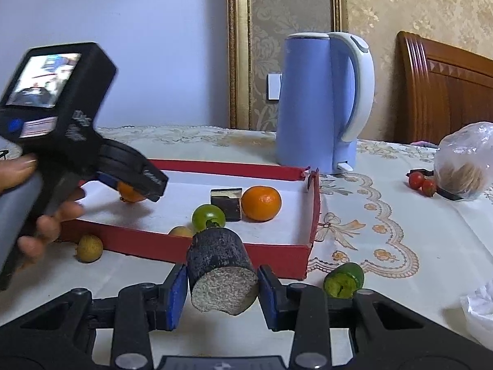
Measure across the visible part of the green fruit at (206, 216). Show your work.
Actual size: about 3.5 cm
Opposite edges: (190, 220), (224, 213)
Apparent size = sqrt((224 - 190)^2 + (220 - 213)^2) = 35 px
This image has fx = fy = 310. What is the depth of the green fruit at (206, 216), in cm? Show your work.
Distance from the camera = focal length * actual size / apparent size = 310 * 3.5 / 35 = 31.0 cm
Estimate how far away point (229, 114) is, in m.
1.020
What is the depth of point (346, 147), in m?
0.462
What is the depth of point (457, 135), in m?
0.347
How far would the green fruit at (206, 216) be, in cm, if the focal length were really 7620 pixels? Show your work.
Distance from the camera = focal length * actual size / apparent size = 7620 * 3.5 / 35 = 762.0 cm
